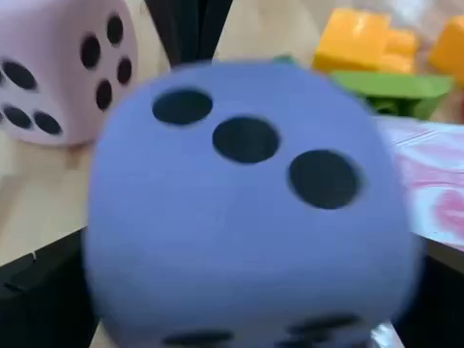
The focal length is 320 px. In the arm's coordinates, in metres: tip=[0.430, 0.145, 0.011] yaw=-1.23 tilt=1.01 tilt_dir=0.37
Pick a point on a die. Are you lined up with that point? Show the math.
Die: at (34, 58)
Where the gripper would land if lowered straight down: (242, 229)
Error right in the image ≈ -0.090 m
Error up in the image ≈ 0.075 m
Image right, in the arm's axes = (cos(yaw), sin(yaw)) = (cos(-1.23), sin(-1.23)) = (0.334, -0.942)
Image up, in the arm's axes = (-sin(yaw), cos(yaw)) = (0.942, 0.334)
Move = error right * image right + error up * image up = -0.090 * (0.334, -0.942) + 0.075 * (0.942, 0.334) = (0.041, 0.110) m
Target = tip + move = (0.430, 0.145) + (0.041, 0.110) = (0.471, 0.255) m
Length of the move = sqrt(0.041^2 + 0.110^2) = 0.117 m
Lined up (within 0.02 m)? 0.117 >= 0.02, so no
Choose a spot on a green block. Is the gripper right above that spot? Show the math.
Green block: at (406, 95)
Where the gripper would land if lowered straight down: (242, 229)
Error right in the image ≈ 0.093 m
Error up in the image ≈ 0.087 m
Image right, in the arm's axes = (cos(yaw), sin(yaw)) = (cos(-1.23), sin(-1.23)) = (0.334, -0.942)
Image up, in the arm's axes = (-sin(yaw), cos(yaw)) = (0.942, 0.334)
Move = error right * image right + error up * image up = 0.093 * (0.334, -0.942) + 0.087 * (0.942, 0.334) = (0.113, -0.059) m
Target = tip + move = (0.430, 0.145) + (0.113, -0.059) = (0.543, 0.086) m
Length of the move = sqrt(0.113^2 + (-0.059)^2) = 0.127 m
Lined up (within 0.02 m)? 0.127 >= 0.02, so no
